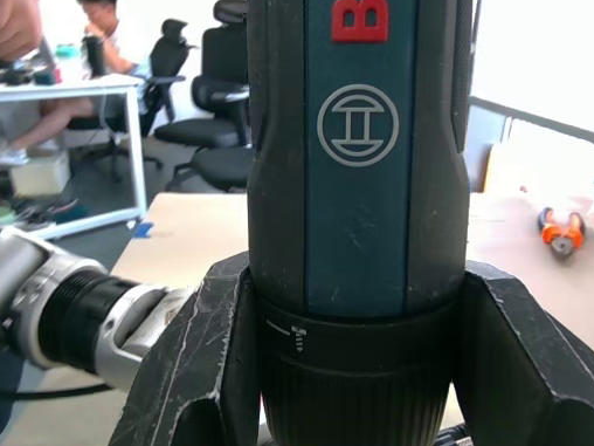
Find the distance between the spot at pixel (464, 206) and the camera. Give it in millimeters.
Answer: ~74 millimetres
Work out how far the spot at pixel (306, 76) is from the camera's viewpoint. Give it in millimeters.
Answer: ~65 millimetres
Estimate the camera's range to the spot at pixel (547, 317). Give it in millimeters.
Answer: ~67 millimetres
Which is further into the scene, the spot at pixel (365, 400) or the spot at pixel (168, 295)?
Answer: The spot at pixel (168, 295)
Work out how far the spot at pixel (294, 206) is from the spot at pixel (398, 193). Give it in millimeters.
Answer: ~16 millimetres
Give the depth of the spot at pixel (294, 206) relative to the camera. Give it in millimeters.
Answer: ~70 millimetres
